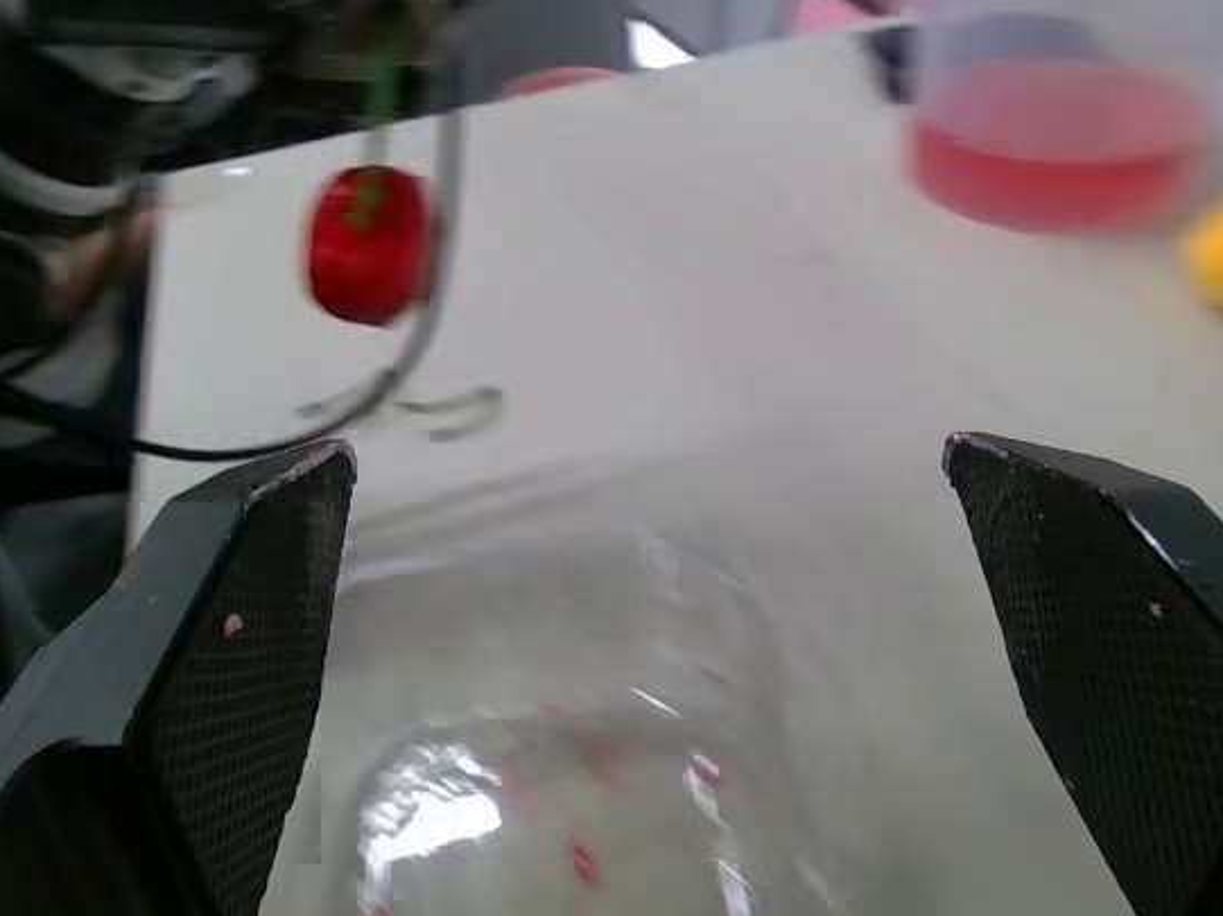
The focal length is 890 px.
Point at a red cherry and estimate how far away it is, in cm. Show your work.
Pixel: (371, 240)
Opposite edges: (365, 321), (377, 168)
Span in the image = √((377 − 365)² + (321 − 168)²) = 153 px
Real span ≈ 2.9 cm
Depth = focal length × real span ÷ span in the image = 890 × 2.9 ÷ 153 = 16.9 cm
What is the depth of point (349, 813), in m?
0.290
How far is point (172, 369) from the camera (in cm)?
50.1
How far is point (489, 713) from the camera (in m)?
0.310
